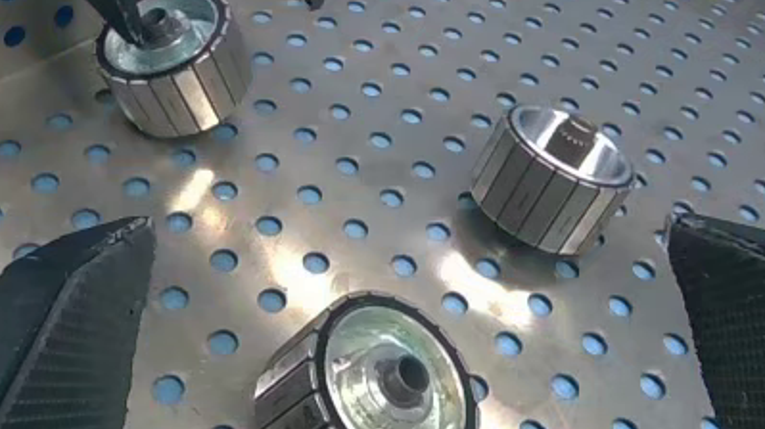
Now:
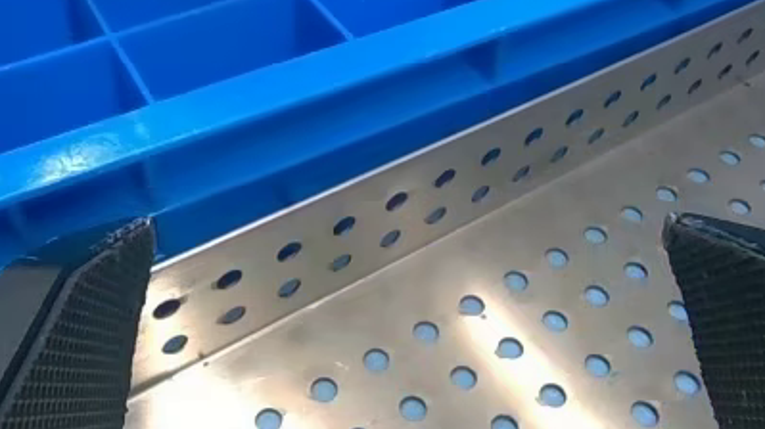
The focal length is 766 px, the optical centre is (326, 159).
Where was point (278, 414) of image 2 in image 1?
out of view
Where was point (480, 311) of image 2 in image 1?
hidden
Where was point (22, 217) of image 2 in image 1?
out of view
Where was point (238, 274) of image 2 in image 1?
out of view
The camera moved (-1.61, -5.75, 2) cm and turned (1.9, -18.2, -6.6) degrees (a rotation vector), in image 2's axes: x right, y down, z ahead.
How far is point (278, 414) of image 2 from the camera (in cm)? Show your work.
In image 1: out of view, so can't triangulate
Depth by eye ≈ 17.9 cm
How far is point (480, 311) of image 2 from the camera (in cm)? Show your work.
In image 1: hidden, so can't triangulate
Depth by eye ≈ 20.3 cm
